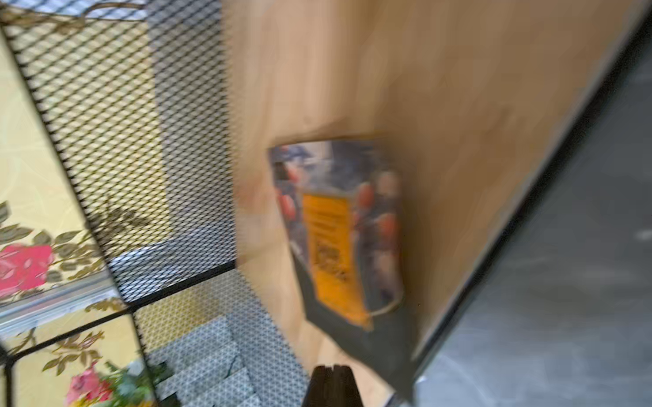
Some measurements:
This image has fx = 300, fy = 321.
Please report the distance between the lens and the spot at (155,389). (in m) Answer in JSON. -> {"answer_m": 0.351}
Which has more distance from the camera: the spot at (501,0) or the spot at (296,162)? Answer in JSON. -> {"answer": "spot at (296,162)"}
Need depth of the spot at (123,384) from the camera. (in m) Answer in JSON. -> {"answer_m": 0.340}
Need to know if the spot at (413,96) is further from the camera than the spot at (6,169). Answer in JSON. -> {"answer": false}
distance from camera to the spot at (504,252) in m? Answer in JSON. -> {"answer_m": 0.087}
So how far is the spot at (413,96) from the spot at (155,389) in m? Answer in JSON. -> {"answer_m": 0.424}
